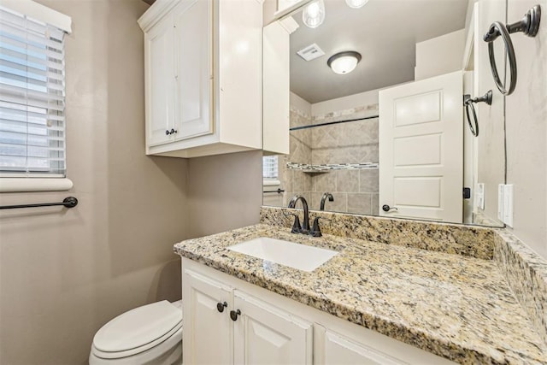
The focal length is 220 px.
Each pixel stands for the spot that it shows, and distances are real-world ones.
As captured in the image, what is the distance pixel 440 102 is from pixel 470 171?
12.3 inches

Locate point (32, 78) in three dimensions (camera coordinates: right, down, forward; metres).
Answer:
(-1.24, -0.54, 1.14)

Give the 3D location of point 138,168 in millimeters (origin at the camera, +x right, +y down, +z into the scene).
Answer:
(-934, -95, 1542)

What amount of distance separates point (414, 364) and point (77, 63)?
1925 millimetres

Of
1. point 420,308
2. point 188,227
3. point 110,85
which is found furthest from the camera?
point 188,227

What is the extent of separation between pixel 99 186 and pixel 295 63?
55.9 inches

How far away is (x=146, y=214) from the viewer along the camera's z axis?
1583 mm

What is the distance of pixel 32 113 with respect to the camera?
45.1 inches

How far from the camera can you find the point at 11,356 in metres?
1.07

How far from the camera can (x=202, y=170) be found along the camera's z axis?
1.72 meters

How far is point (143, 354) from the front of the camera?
102 cm

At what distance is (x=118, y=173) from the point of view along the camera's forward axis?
144cm

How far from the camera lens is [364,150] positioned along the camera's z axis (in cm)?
112

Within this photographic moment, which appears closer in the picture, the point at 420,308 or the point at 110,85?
the point at 420,308

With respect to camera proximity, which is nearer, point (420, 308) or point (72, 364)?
point (420, 308)

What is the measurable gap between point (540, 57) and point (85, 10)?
2002mm

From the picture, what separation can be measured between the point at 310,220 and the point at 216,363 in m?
0.73

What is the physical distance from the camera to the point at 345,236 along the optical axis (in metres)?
1.08

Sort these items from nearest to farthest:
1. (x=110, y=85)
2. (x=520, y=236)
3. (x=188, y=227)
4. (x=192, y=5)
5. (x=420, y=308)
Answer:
(x=420, y=308)
(x=520, y=236)
(x=192, y=5)
(x=110, y=85)
(x=188, y=227)

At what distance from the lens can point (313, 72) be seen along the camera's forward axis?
1333mm

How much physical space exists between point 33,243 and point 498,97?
2.08 metres

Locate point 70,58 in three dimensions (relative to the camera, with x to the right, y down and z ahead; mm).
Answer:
(-1133, -692, 1240)

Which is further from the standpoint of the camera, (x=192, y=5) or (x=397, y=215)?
(x=192, y=5)
